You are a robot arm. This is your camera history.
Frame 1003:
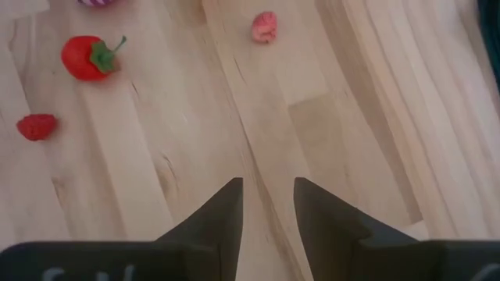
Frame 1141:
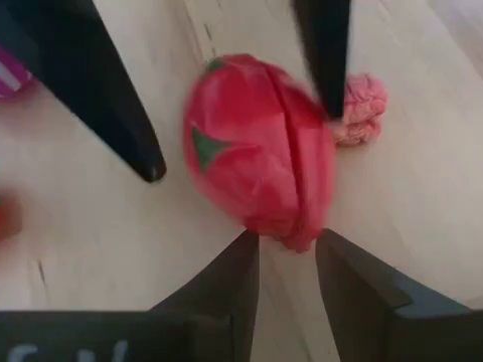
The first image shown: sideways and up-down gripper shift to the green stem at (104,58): Left by 13.4 cm, then up by 4.8 cm.
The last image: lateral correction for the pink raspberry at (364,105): Right.
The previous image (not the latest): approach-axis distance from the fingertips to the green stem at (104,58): 13.2 cm.
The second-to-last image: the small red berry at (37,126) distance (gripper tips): 22.4 cm.
